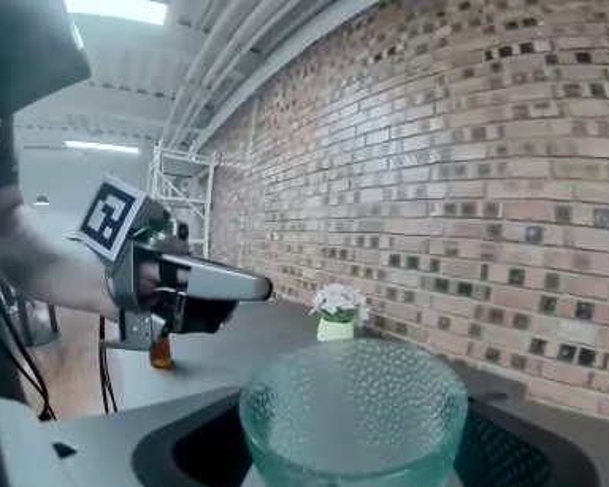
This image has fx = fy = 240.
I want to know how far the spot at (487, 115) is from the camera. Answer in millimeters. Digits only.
554
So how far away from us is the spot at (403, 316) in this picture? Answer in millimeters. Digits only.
756
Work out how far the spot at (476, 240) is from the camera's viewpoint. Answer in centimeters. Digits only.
57.5
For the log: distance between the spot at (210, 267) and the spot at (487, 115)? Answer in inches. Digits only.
32.3
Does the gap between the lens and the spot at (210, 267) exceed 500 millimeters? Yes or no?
no
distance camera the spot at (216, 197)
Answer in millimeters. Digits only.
2504
